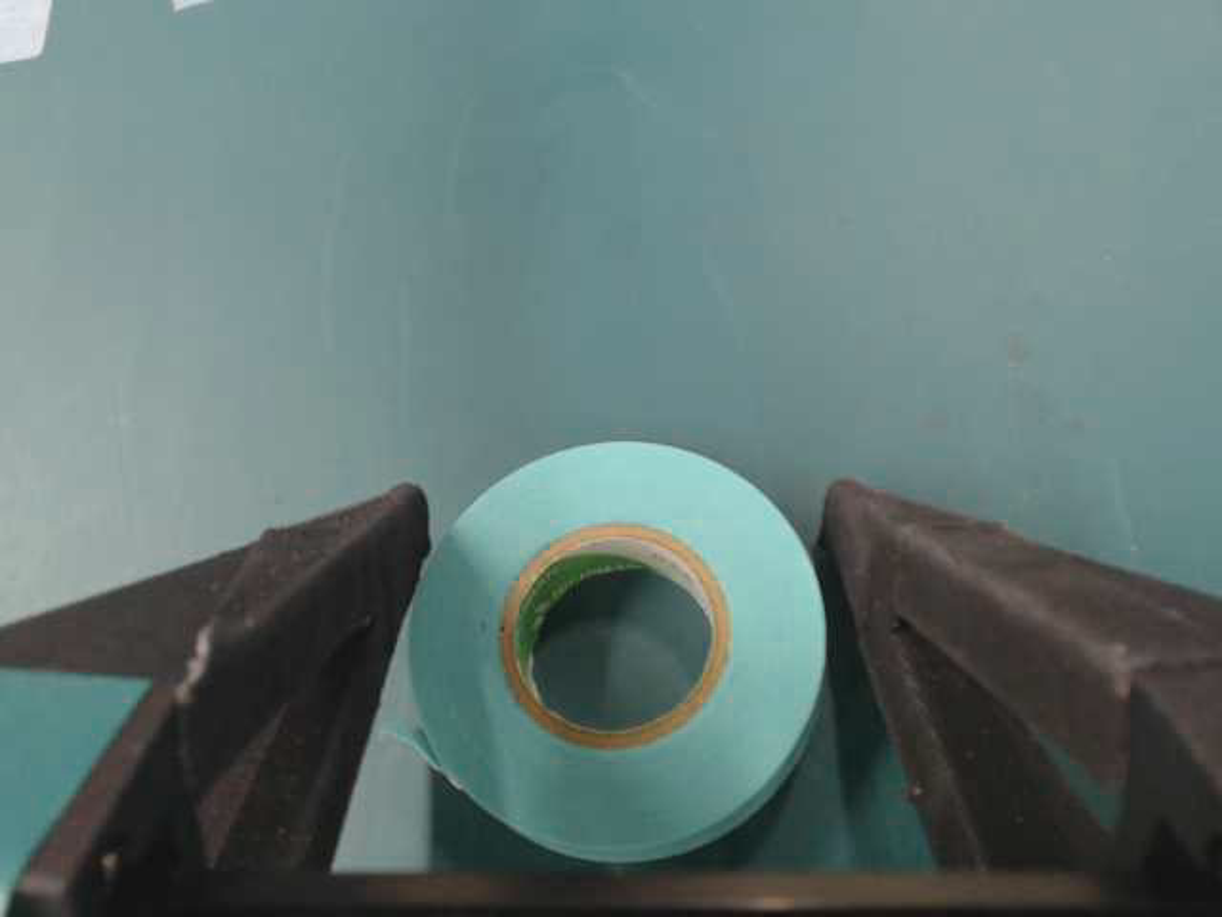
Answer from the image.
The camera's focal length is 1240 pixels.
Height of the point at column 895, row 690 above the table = 0.7 in
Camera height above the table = 6.4 in
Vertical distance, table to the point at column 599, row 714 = 0.0 in
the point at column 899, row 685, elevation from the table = 0.7 in
